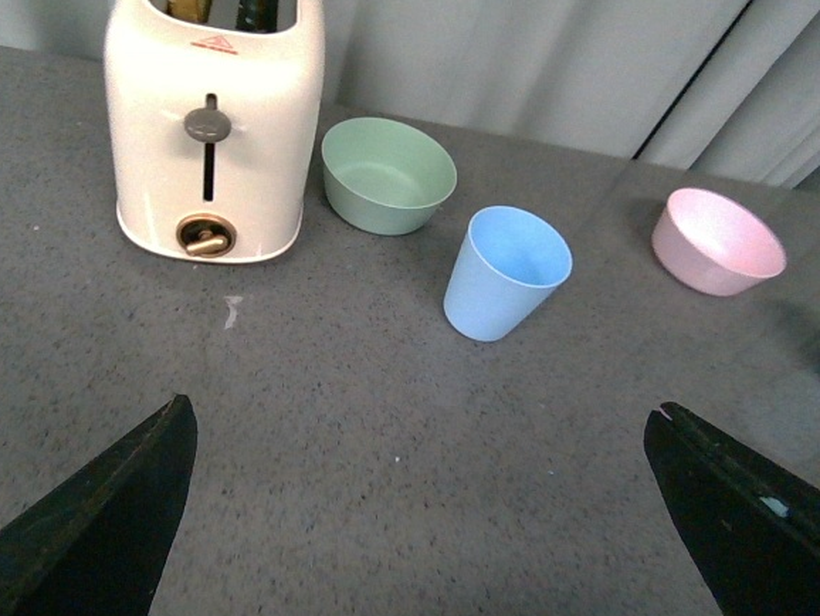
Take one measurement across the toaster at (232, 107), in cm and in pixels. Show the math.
Physical size ≈ 12.3 cm
Edges: (108, 107), (318, 107)
Size in pixels = 318 − 108 = 210 px
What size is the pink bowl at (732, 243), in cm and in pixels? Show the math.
Physical size ≈ 11.6 cm
Edges: (660, 220), (778, 273)
Size in pixels = √((778 − 660)² + (273 − 220)²) = 129 px
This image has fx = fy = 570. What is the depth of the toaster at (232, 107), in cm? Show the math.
Depth = focal length × physical size ÷ size in pixels = 570 × 12.3 ÷ 210 = 33.4 cm
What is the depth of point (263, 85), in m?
0.312
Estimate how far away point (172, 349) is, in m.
0.371
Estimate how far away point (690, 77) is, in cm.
61.9
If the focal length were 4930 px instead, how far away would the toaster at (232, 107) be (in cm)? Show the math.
Depth = focal length × physical size ÷ size in pixels = 4930 × 12.3 ÷ 210 = 288.8 cm
